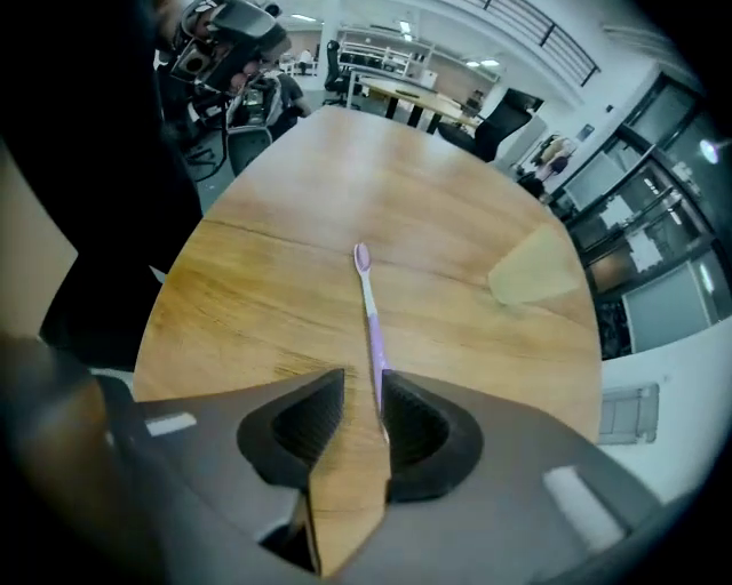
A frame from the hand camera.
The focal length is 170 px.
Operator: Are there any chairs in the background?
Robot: Yes, black office chairs.
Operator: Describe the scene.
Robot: A dark gripper is held over a rounded wooden table with a purple and white toothbrush and a pale, translucent cup lying on it. Behind the table is a bright indoor space with office chairs, another table and a railing above. Large dark-framed glass panels are on the right.
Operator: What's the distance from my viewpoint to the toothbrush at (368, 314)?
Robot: Around 133 mm.
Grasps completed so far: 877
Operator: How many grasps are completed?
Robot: 877 grasps
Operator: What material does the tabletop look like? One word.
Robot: Wood
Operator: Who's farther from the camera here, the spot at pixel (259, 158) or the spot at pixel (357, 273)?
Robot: The spot at pixel (259, 158) is the farther one.
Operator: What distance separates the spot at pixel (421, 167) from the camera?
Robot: Maybe 256 mm.
